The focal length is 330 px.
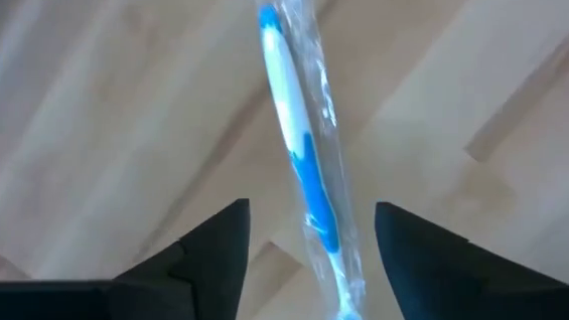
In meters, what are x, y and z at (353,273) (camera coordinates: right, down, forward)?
(0.036, 0.058, 0.168)

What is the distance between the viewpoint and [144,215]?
0.166 meters

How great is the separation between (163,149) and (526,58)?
0.566 feet

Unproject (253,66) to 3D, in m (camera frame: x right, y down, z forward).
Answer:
(-0.014, -0.043, 0.149)

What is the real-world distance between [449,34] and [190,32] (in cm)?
11.6

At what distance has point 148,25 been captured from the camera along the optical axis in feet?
0.483

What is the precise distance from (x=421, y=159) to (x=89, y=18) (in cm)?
16.8

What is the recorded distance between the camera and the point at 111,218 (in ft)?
0.548

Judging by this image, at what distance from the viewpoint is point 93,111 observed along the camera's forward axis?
0.156 m

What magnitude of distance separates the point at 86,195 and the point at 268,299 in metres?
0.108

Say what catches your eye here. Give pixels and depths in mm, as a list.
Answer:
- blue toothbrush [296,144]: 150 mm

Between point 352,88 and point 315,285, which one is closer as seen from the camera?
point 352,88

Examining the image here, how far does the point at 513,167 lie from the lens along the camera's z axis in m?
0.154

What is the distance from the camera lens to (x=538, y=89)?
14.7cm

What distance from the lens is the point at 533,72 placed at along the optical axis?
0.145 metres

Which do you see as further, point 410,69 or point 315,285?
point 315,285

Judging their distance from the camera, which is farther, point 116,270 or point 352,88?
point 116,270

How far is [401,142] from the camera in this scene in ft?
0.505
